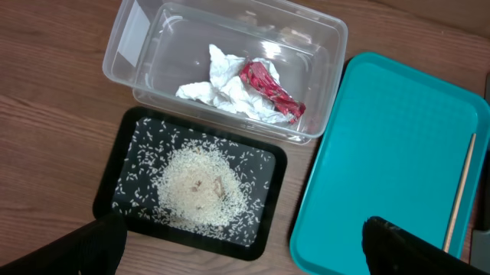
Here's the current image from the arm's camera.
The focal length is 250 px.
How much up or down, in gripper terms, separates the jaws' aim from the black tray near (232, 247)?
(1) down by 27.8 centimeters (2) up by 27.8 centimeters
=> (1) down by 27.8 centimeters
If the hand keeps moving straight where it points, how far until the fingertips are level with the black tray?
(1) 45.0 centimeters (2) 22.3 centimeters
=> (2) 22.3 centimeters
For alignment with the black tray, would you move the gripper left or right?
(1) right (2) left
=> (2) left
